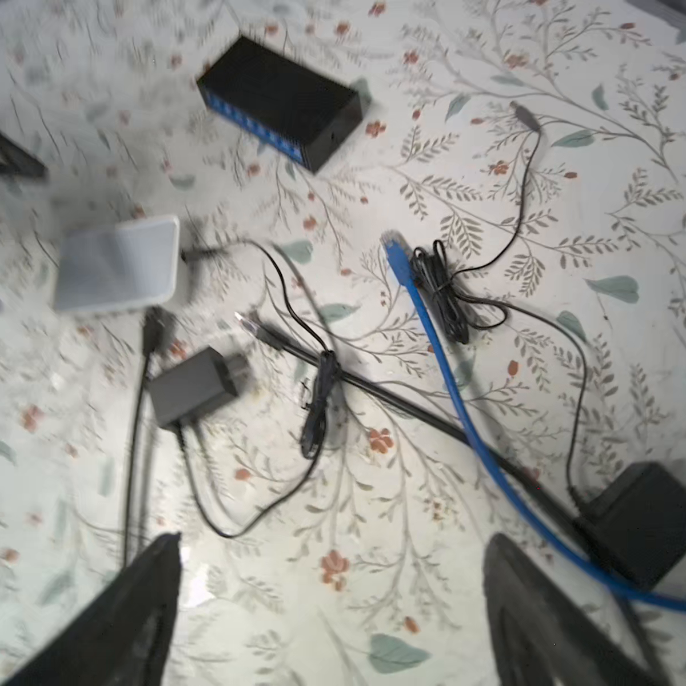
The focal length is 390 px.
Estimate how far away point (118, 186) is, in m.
0.359
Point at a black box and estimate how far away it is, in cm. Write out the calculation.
Location: (282, 101)
Edges: (257, 135), (300, 66)
Span in pixels = √((300 - 257)² + (135 - 66)²) = 81 px
True span ≈ 6.8 cm
Distance = focal length × true span / span in pixels = 390 × 6.8 / 81 = 32.7 cm
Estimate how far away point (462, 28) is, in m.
0.353
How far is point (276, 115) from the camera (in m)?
0.319
